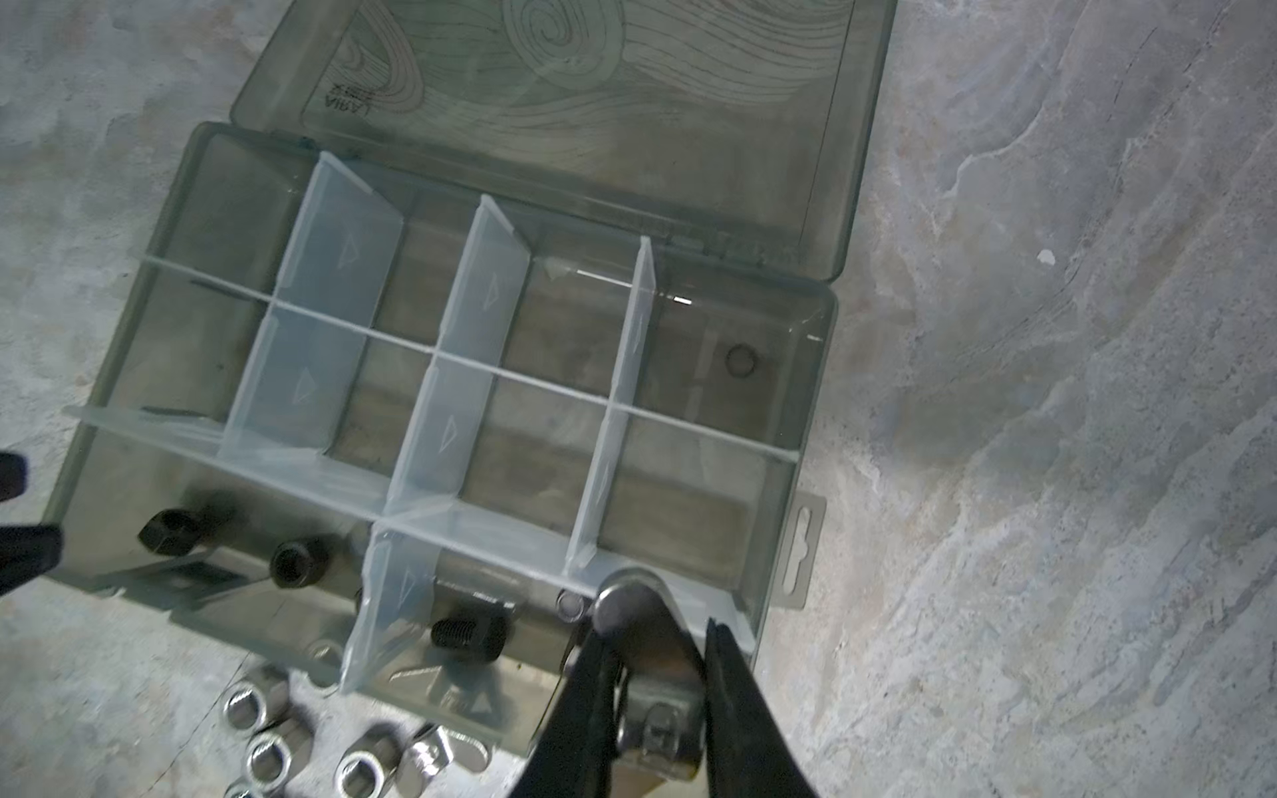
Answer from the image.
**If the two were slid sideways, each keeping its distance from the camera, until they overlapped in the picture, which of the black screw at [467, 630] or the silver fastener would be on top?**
the silver fastener

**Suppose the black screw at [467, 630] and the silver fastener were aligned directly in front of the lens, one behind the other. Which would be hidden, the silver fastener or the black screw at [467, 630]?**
the black screw

